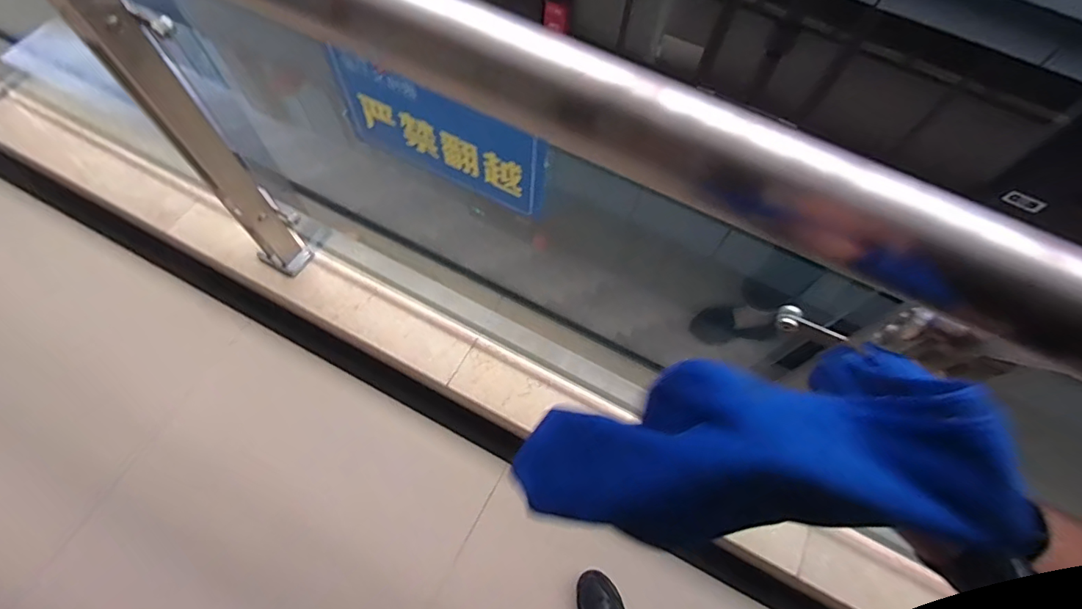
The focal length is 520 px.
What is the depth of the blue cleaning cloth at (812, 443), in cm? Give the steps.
Endpoints: (514, 456), (1017, 469)
True size ≈ 26.5 cm
Size in pixels = √((1017 − 514)² + (469 − 456)²) = 503 px
Depth = focal length × true size ÷ size in pixels = 520 × 26.5 ÷ 503 = 27.4 cm
